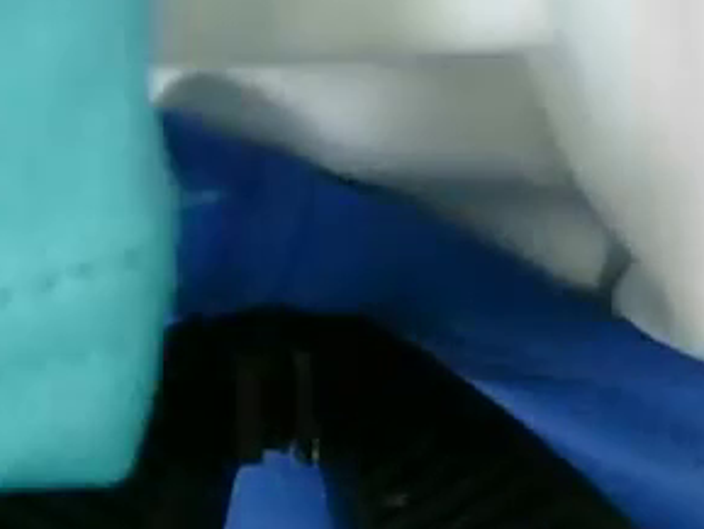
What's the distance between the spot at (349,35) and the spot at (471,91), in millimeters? About 15mm
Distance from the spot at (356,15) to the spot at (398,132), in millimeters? About 15mm
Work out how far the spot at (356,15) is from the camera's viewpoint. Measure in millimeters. About 104mm
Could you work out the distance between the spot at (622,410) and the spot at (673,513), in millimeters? About 15mm
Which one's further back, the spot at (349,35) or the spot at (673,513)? The spot at (673,513)
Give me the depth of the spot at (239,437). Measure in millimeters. About 119mm
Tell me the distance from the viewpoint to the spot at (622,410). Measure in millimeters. About 133mm
